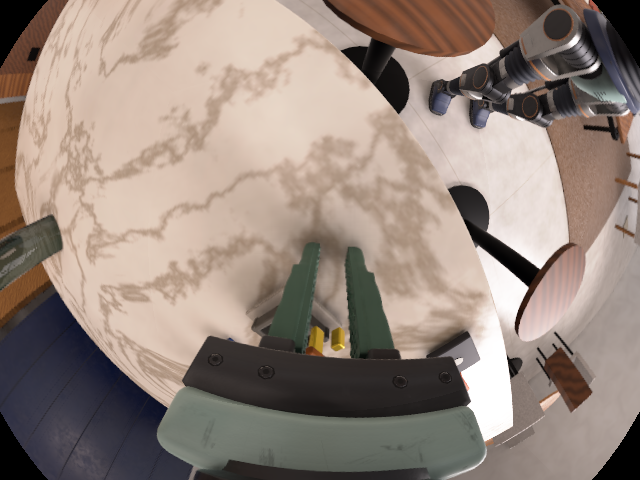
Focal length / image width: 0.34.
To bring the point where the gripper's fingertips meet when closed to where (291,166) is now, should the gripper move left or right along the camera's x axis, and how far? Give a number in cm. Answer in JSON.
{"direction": "left", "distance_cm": 3.0}

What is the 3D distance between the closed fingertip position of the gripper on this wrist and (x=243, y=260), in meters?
0.075

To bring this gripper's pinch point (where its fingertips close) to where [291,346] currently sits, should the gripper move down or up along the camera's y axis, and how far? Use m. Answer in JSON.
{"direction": "down", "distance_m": 0.026}

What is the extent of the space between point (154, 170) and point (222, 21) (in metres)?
0.143

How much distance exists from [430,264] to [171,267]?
9.63 inches

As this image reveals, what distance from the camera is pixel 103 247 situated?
0.190m

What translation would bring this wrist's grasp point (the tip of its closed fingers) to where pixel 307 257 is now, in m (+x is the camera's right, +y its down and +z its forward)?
(-0.018, 0.000, -0.028)

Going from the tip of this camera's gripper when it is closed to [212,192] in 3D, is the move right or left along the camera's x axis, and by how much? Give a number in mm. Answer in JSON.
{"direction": "left", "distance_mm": 95}

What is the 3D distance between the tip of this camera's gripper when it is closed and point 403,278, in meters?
0.064

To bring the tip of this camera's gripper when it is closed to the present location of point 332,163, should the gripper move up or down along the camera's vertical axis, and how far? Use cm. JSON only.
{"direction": "up", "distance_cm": 6.3}

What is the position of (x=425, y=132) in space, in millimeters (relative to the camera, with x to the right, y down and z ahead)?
(529, -539, 918)

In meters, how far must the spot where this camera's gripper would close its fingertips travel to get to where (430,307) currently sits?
0.109

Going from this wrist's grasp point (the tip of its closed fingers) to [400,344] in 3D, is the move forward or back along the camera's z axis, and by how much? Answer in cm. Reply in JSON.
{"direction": "forward", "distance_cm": 3.4}

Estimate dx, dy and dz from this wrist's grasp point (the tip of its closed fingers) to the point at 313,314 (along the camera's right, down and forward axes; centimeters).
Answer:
(-1.5, 5.3, 1.3)

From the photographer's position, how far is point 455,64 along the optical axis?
0.742 metres

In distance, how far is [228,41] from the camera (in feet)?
0.355

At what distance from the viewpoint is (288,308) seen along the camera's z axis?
0.091 metres

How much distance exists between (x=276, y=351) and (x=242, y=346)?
0.010 m

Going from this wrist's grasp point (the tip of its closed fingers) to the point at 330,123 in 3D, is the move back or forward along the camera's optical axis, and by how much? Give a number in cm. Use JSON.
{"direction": "back", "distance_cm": 3.5}

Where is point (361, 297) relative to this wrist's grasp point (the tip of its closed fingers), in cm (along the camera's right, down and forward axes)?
(1.0, 1.7, -6.4)
